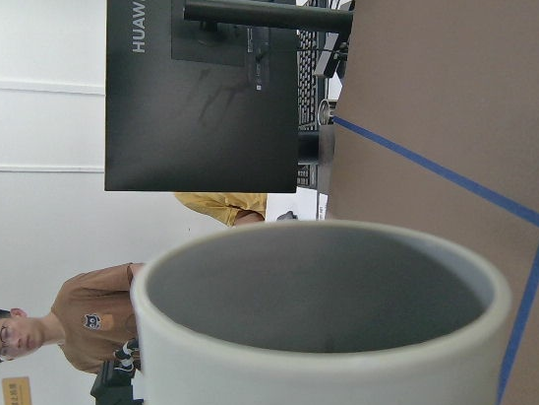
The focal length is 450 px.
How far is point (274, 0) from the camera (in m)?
0.791
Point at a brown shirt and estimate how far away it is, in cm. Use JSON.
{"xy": [93, 309], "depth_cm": 193.5}
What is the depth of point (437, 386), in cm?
8.3
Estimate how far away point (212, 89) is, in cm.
74.3
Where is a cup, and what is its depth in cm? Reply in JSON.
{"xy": [331, 325], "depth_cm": 14.6}
